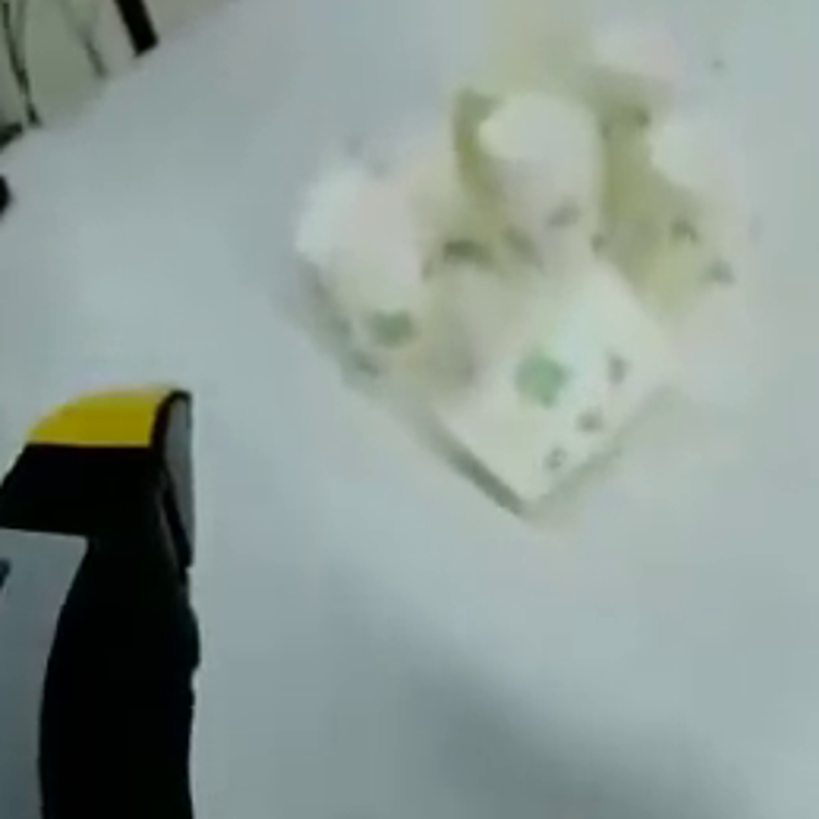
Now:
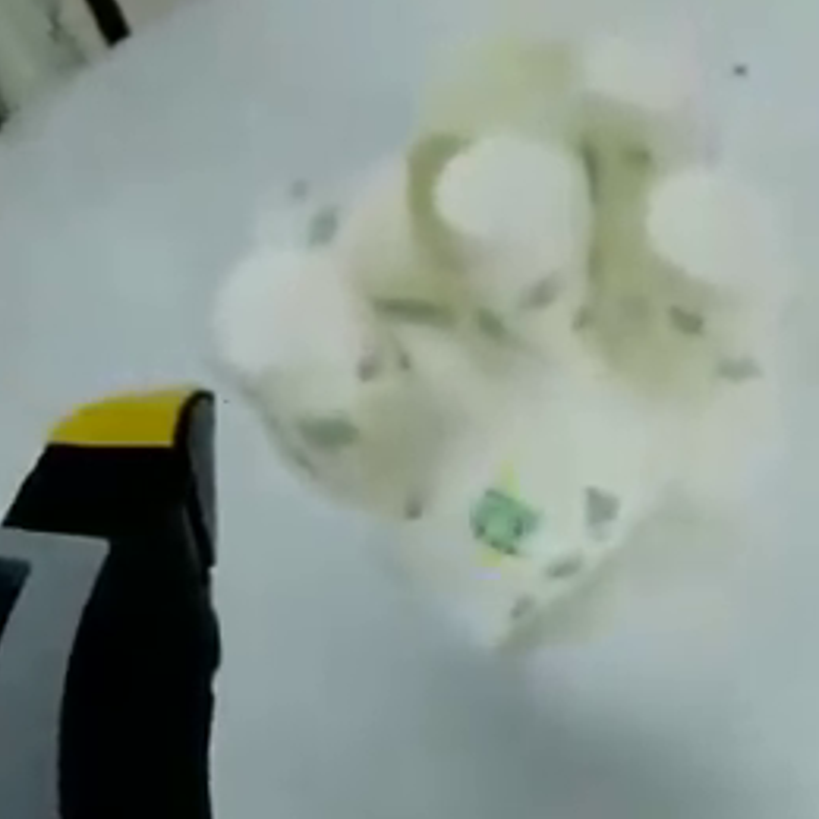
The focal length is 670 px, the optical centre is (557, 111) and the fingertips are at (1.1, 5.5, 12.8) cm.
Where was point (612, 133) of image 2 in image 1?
[618, 100]
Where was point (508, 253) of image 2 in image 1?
[540, 173]
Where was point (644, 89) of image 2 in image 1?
[645, 60]
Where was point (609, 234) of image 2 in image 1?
[618, 178]
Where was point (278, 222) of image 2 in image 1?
[339, 166]
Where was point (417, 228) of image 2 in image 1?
[462, 162]
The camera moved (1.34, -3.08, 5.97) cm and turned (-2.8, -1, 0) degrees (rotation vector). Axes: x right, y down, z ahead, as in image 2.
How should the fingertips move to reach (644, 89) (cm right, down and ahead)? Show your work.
Same point in image 1: (645, 60)
Lens distortion: small
Without the rotation = (645, 60) rotated by (2.8, 1, 0) degrees = (657, 27)
Parallax in y = 27 − 89 = -62 px
Pixels from centre = 27 − 111 = -84 px
Depth = (focal length × move down − pixels from centre × move ahead) / parallax = (670 × (-3.08) − (-84) × 5.97) / (-62) = (-2063.6 − (-501.48)) / (-62) = -1562.12 / (-62) = 25.2 cm
Right of the camera = (x − centre x) × depth / focal length = (644 − 557) × 25.2 / 670 = 3.3 cm
Down from the camera = (y − centre y) × depth / focal length = (89 − 111) × 25.2 / 670 = -0.8 cm
Offset = (right, down, depth) − fingertips = (3.3, -0.8, 25.2) − (1.1, 5.5, 12.8) = (2.2, -6.3, 12.4) cm
Between the fingers? no
